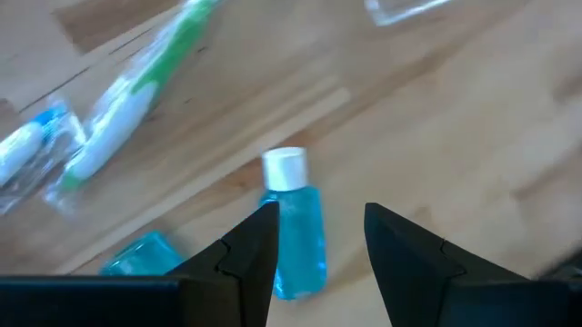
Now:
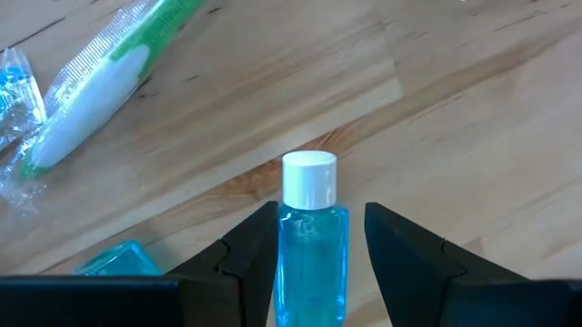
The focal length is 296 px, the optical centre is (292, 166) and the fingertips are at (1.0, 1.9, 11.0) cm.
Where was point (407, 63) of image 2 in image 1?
[351, 74]
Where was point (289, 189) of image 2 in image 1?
[271, 176]
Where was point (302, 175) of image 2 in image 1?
[280, 165]
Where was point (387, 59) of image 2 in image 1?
[335, 73]
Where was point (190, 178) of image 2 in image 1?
[193, 178]
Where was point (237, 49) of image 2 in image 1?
[222, 76]
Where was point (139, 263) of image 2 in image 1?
[159, 252]
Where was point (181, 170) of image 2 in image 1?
[186, 172]
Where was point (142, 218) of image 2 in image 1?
[159, 213]
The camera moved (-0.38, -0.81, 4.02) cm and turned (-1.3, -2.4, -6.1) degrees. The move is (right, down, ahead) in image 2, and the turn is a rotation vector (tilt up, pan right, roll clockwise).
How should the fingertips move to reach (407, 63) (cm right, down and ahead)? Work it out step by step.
Match in image 1: (351, 74)
Lens distortion: small
With the camera's turn undone = (351, 74) rotated by (1.3, 2.4, 6.1) degrees = (374, 73)
Parallax in x = 374 - 407 = -33 px
Pixels from centre = 374 - 292 = 82 px
Depth = (focal length * move right - pixels from centre * move ahead) / parallax = (296 * (-0.38) - 82 * 4.02) / (-33) = (-112.48 - 329.64) / (-33) = -442.12 / (-33) = 13.4 cm
Right of the camera = (x - centre x) * depth / focal length = (407 - 292) * 13.4 / 296 = 5.2 cm
Down from the camera = (y - centre y) * depth / focal length = (63 - 166) * 13.4 / 296 = -4.7 cm
From the fingertips = (right, down, depth) - fingertips = (5.2, -4.7, 13.4) - (1.0, 1.9, 11.0) = (4.2, -6.6, 2.4) cm
Would closing now pinch that exact spot? no
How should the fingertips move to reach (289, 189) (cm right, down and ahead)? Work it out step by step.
Match in image 1: (271, 176)
Lens distortion: small
With the camera's turn undone = (271, 176) rotated by (1.3, 2.4, 6.1) degrees = (283, 168)
Parallax in y = 168 - 189 = -21 px
Pixels from centre = 168 - 166 = 2 px
Depth = (focal length * move down - pixels from centre * move ahead) / parallax = (296 * (-0.81) - 2 * 4.02) / (-21) = (-239.76 - 8.04) / (-21) = -247.8 / (-21) = 11.8 cm
Right of the camera = (x - centre x) * depth / focal length = (289 - 292) * 11.8 / 296 = -0.1 cm
Down from the camera = (y - centre y) * depth / focal length = (189 - 166) * 11.8 / 296 = 0.9 cm
From the fingertips = (right, down, depth) - fingertips = (-0.1, 0.9, 11.8) - (1.0, 1.9, 11.0) = (-1.1, -1.0, 0.8) cm
Would closing now pinch that exact spot? maybe
